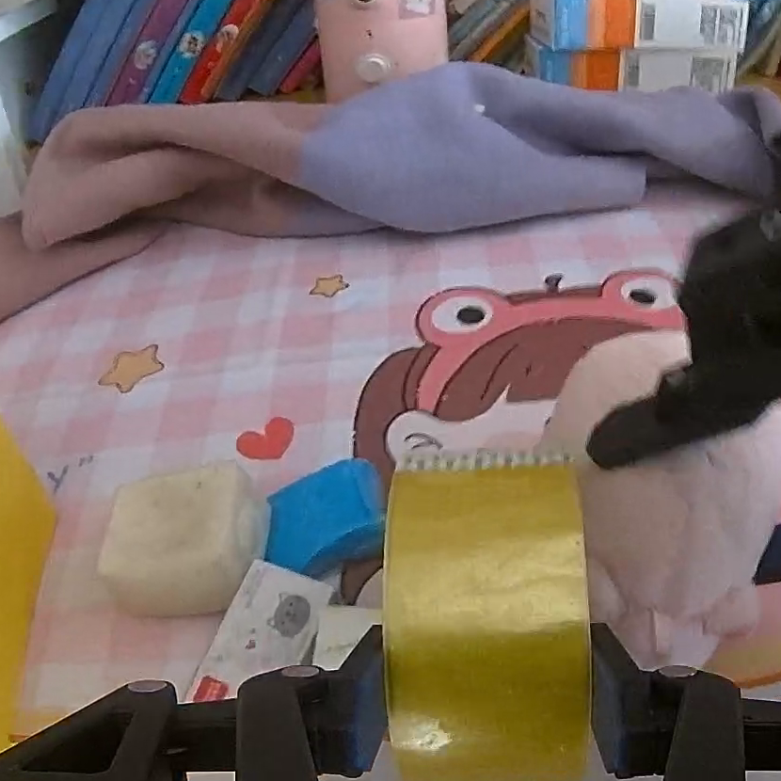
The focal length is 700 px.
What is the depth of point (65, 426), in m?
0.29
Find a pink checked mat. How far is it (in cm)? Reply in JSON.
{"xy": [191, 331], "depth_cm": 33.1}
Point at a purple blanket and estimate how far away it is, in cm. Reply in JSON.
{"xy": [398, 152], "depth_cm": 33.8}
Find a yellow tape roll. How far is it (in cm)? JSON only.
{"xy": [487, 604], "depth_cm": 13.1}
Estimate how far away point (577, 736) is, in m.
0.13
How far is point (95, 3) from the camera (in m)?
0.38
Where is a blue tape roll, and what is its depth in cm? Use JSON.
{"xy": [327, 515], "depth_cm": 23.4}
